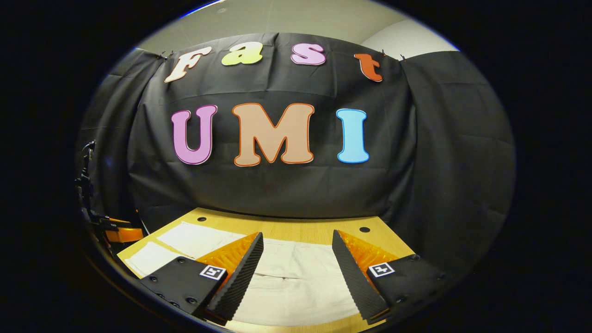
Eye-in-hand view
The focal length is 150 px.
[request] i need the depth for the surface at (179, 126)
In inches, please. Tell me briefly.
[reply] The surface at (179, 126) sits 23.2 inches from the camera.
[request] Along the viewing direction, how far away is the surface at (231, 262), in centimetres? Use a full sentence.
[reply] From the viewpoint of this photo, the surface at (231, 262) is 8.7 centimetres away.
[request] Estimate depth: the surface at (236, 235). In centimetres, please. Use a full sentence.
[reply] The surface at (236, 235) appears at a camera distance of 53.1 centimetres.
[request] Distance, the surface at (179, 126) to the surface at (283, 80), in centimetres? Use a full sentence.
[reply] The segment joining the surface at (179, 126) and the surface at (283, 80) has a length of 62.4 centimetres.
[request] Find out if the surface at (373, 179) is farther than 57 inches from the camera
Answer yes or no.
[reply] no
